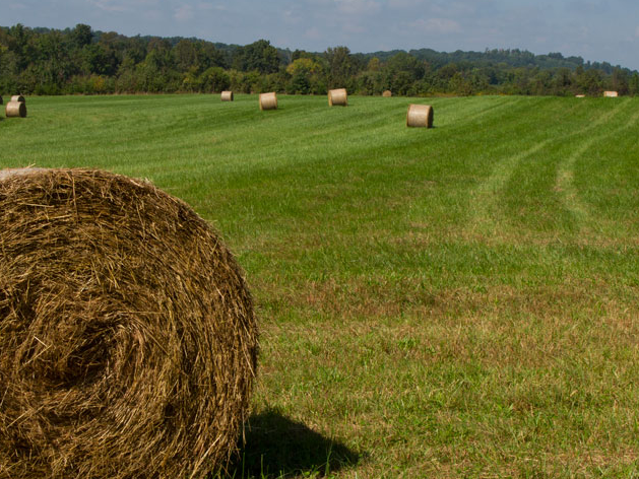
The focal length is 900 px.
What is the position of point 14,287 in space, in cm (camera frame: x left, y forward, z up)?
(163, 484, -26)

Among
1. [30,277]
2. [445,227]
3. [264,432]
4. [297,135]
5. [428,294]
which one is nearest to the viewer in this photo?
[30,277]

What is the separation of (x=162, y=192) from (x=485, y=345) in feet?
11.8

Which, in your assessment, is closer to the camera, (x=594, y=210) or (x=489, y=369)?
(x=489, y=369)

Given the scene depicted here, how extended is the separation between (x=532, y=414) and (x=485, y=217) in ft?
28.8

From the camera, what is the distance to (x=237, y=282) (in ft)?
17.3

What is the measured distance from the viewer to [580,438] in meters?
5.72

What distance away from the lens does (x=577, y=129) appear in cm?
3396

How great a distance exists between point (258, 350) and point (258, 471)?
2.49 ft

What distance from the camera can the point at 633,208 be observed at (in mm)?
15609

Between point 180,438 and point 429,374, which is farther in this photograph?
point 429,374

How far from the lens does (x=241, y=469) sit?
5452mm

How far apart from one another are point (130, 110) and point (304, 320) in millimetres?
42460

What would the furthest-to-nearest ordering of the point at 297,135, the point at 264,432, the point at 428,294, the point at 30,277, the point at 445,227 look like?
the point at 297,135
the point at 445,227
the point at 428,294
the point at 264,432
the point at 30,277

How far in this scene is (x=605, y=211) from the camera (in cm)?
1530

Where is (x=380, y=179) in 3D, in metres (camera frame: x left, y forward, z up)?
(-1.30, 19.14, 1.29)

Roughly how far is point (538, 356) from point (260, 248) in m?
5.34

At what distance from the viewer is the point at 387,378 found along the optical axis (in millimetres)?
6843

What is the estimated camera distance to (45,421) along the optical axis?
16.1 feet

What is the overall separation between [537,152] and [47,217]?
22089mm

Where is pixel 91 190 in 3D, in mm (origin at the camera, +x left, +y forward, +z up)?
(1251, 4973, 271)

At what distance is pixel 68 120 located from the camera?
4304 cm
